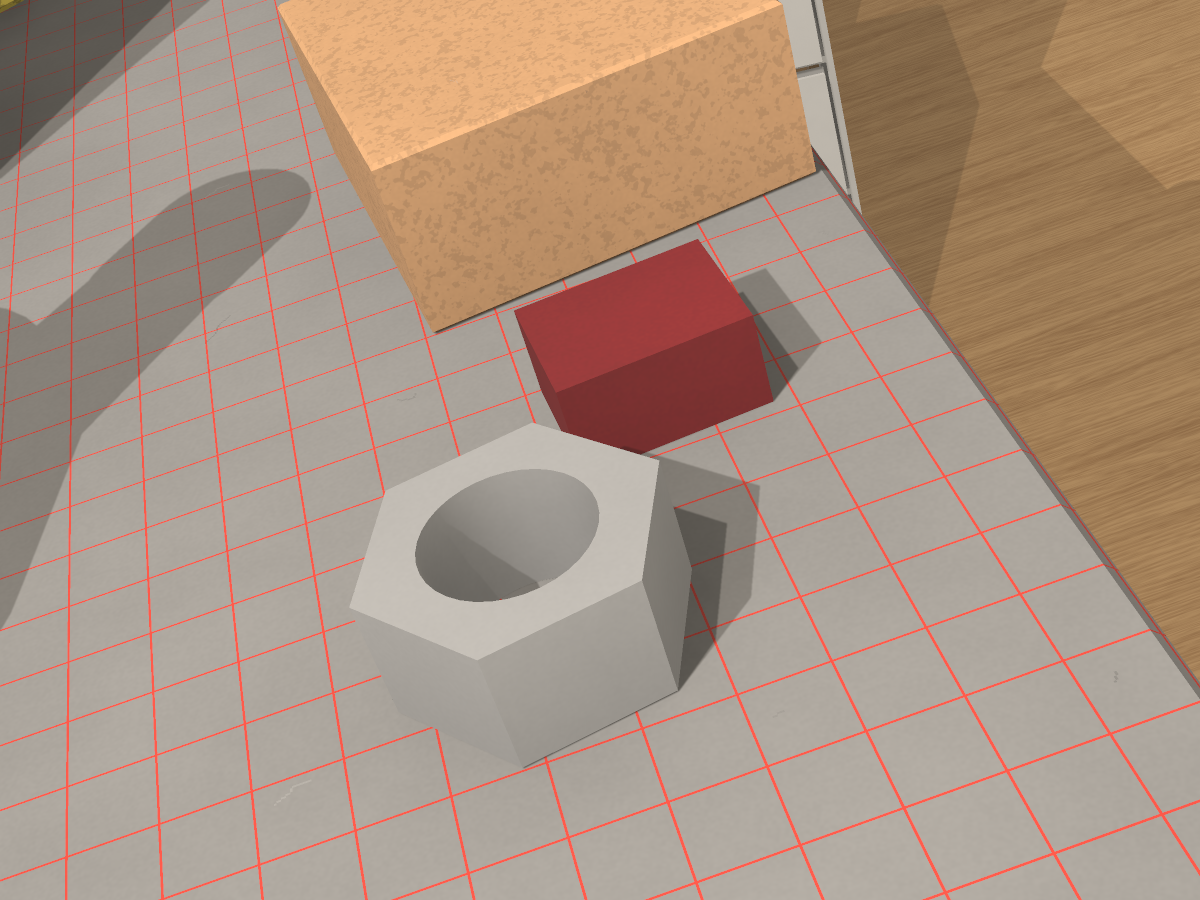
<question>The box near (546, 129) — depth? (Unit: cm)</question>
<answer>29.5</answer>
<question>Work out which of the nut near (549, 635) and the block near (647, 352) is closer to the camera.</question>
<answer>nut</answer>
<question>How far off is the point at (794, 381) from whoever took this picture? (Unit: cm)</question>
<answer>27.5</answer>
<question>Give an estimate of the distance between the point at (572, 406) and the point at (794, 381). (Unit: cm)</question>
<answer>3.6</answer>
<question>I want to know how far the nut near (549, 635) is from the block near (647, 352). (Unit: cm)</question>
<answer>5.8</answer>
<question>Okay, the point at (534, 535) versus the point at (357, 22): which one's closer to the camera?</question>
<answer>point at (534, 535)</answer>
<question>Camera distance of the point at (750, 367)? (Unit: cm)</question>
<answer>26.8</answer>
<question>Give the depth of the point at (572, 406) relative to the camera. (Unit: cm)</question>
<answer>26.2</answer>
